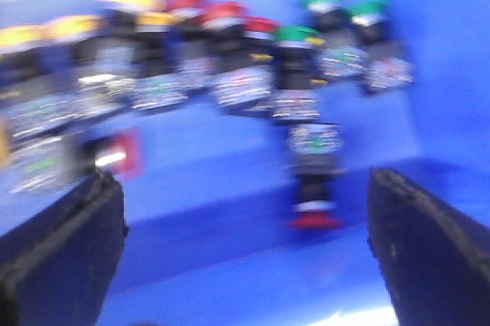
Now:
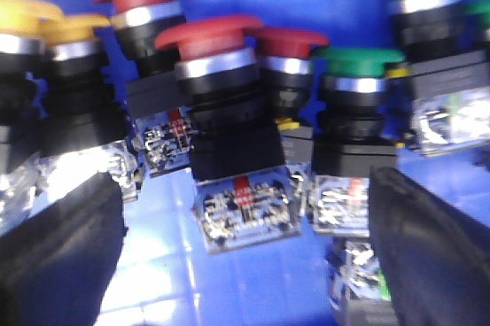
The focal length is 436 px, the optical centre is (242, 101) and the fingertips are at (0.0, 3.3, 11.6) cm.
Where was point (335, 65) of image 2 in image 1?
[282, 34]
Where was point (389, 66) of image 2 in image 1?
[308, 37]
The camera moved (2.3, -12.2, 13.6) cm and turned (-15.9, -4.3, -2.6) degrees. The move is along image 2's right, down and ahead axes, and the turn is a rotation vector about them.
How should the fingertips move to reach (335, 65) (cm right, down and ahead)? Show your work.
Same point in image 1: (282, 34)
Lens distortion: small
Corrected for the turn = (282, 34) rotated by (15.9, 4.3, 2.6) degrees = (327, -97)
Shift in y = -97 - 65 = -162 px
Pixels from centre = -97 - 101 = -198 px
Depth = (focal length * move down - pixels from centre * move ahead) / shift = (436 * (-12.2) - (-198) * 13.6) / (-162) = (-5319.2 - (-2692.8)) / (-162) = -2626.4 / (-162) = 16.2 cm
Right of the camera = (x - centre x) * depth / focal length = (335 - 242) * 16.2 / 436 = 3.5 cm
Down from the camera = (y - centre y) * depth / focal length = (65 - 101) * 16.2 / 436 = -1.3 cm
From the fingertips = (right, down, depth) - fingertips = (3.5, -1.3, 16.2) - (0.0, 3.3, 11.6) = (3.5, -4.6, 4.6) cm
Would closing now pinch that exact spot? no
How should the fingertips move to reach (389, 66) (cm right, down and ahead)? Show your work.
Same point in image 1: (308, 37)
Lens distortion: small
Corrected for the turn = (308, 37) rotated by (15.9, 4.3, 2.6) degrees = (355, -93)
Shift in y = -93 - 66 = -159 px
Pixels from centre = -93 - 101 = -194 px
Depth = (focal length * move down - pixels from centre * move ahead) / shift = (436 * (-12.2) - (-194) * 13.6) / (-159) = (-5319.2 - (-2638.4)) / (-159) = -2680.8 / (-159) = 16.9 cm
Right of the camera = (x - centre x) * depth / focal length = (389 - 242) * 16.9 / 436 = 5.7 cm
Down from the camera = (y - centre y) * depth / focal length = (66 - 101) * 16.9 / 436 = -1.4 cm
From the fingertips = (right, down, depth) - fingertips = (5.7, -1.4, 16.9) - (0.0, 3.3, 11.6) = (5.7, -4.7, 5.3) cm
Would closing now pinch that exact spot? no
